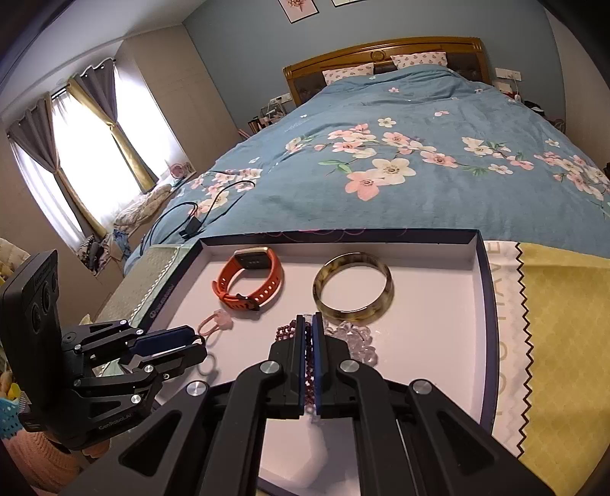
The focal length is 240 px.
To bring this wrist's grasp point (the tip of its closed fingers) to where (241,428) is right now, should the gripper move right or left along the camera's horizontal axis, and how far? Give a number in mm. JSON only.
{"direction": "left", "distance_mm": 18}

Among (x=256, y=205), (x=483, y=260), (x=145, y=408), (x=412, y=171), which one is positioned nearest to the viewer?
(x=145, y=408)

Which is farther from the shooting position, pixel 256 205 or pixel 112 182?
pixel 112 182

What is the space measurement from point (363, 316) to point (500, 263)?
4.69 inches

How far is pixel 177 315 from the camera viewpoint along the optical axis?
236mm

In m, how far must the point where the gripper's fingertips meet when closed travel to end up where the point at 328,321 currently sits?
0.041

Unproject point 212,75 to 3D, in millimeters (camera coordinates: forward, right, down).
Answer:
(1923, -1111, -2230)

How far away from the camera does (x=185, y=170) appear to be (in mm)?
2114

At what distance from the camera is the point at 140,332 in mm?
154

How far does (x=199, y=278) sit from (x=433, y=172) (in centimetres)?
42.8

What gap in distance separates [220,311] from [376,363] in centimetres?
14.0

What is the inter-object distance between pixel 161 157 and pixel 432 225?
2.753 meters

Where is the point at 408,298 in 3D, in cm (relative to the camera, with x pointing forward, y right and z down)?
(15.6, 7.3, 2.5)

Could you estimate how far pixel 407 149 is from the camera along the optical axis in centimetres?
46.0

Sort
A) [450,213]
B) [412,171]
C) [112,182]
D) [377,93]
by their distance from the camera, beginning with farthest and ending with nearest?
[112,182] > [377,93] > [412,171] > [450,213]

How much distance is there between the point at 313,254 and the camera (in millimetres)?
211

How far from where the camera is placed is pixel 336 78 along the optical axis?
144.1 cm

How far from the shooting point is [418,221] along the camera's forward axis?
0.307 metres

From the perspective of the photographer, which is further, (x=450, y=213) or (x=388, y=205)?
(x=388, y=205)

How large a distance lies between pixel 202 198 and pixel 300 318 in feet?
2.711

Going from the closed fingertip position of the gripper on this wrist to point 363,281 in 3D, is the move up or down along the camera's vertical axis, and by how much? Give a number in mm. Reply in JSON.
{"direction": "up", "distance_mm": 23}

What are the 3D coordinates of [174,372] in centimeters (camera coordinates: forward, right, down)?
(13.5, -9.4, 7.7)

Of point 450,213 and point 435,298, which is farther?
point 450,213

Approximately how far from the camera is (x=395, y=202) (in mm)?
342

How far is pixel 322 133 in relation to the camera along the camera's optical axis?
0.635 meters

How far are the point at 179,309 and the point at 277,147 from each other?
0.800m

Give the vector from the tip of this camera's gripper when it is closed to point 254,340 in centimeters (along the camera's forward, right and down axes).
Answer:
(5.0, -4.3, 2.5)
